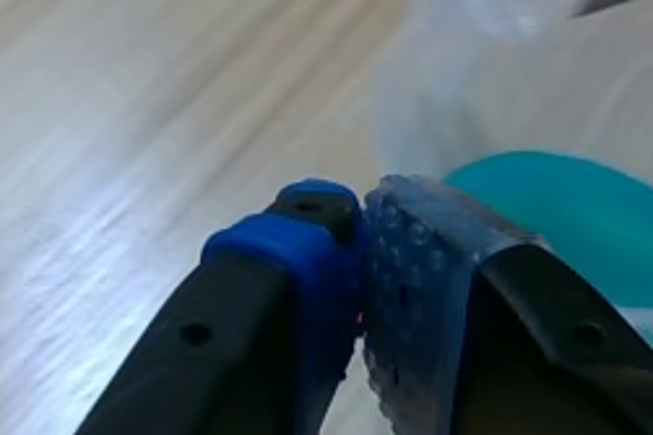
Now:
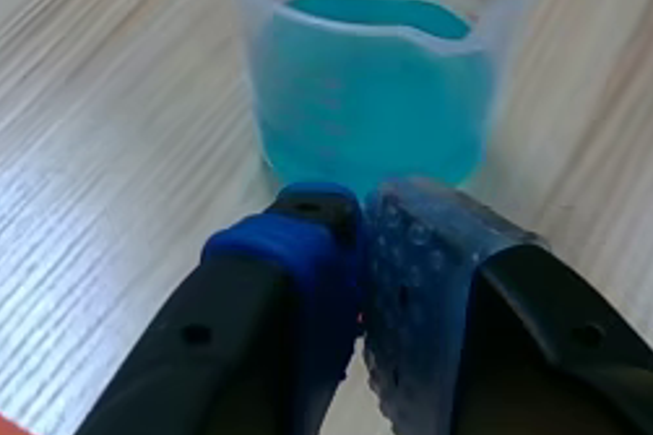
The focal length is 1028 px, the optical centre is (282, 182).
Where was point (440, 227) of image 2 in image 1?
on the gripper
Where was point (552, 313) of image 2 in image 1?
on the gripper
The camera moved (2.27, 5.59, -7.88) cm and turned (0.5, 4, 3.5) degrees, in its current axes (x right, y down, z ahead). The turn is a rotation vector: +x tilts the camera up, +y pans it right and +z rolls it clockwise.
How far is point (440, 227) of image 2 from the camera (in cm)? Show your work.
Match in image 1: it moves with the camera, so can't triangulate
Depth by eye: about 9.9 cm
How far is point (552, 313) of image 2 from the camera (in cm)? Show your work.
Match in image 1: it moves with the camera, so can't triangulate
Depth by eye: about 8.4 cm
